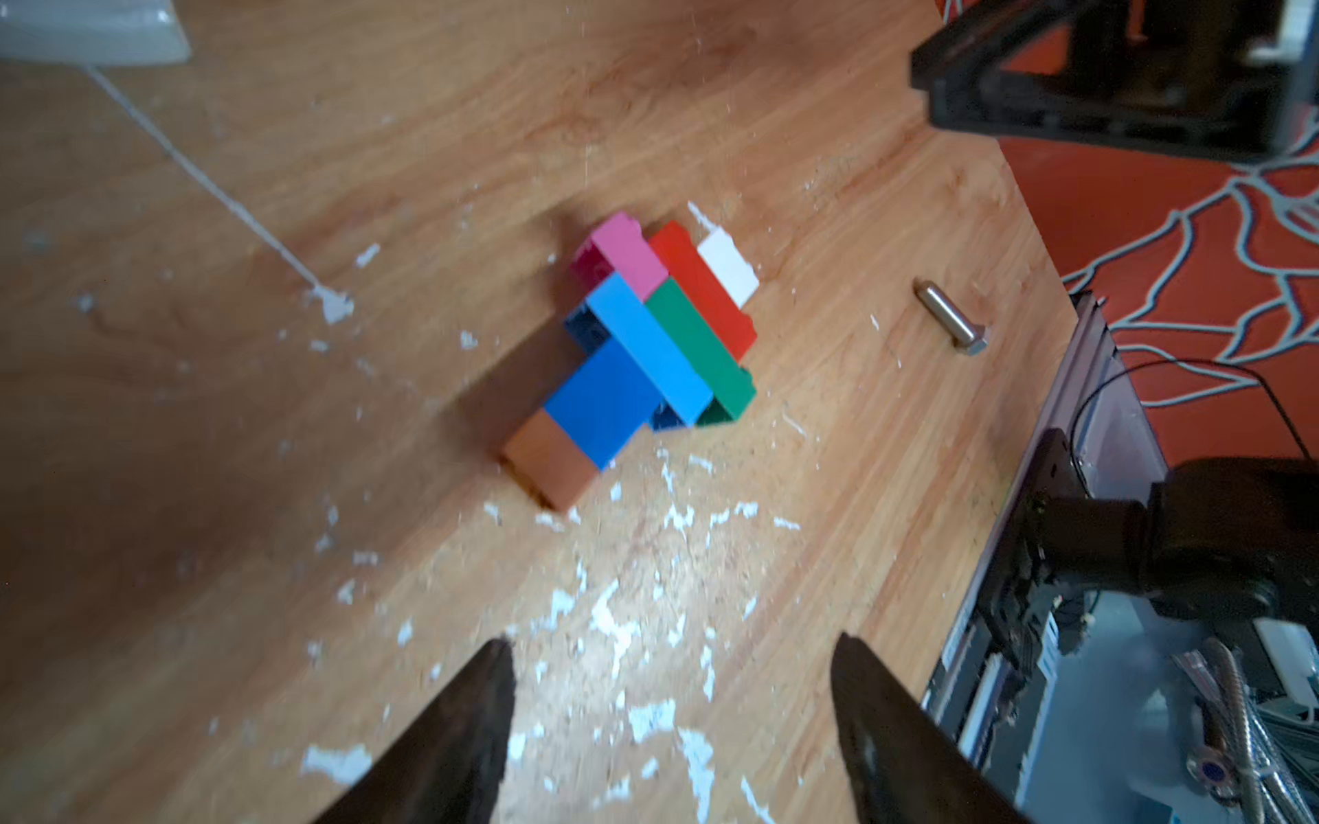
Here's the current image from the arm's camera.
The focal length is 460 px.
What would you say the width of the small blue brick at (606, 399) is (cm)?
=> About 3.7 centimeters
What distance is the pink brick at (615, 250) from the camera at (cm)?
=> About 18.8 centimeters
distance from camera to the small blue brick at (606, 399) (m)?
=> About 0.177 meters
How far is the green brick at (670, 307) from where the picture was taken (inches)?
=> About 7.7 inches
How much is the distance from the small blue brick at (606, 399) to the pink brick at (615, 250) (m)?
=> About 0.058 meters
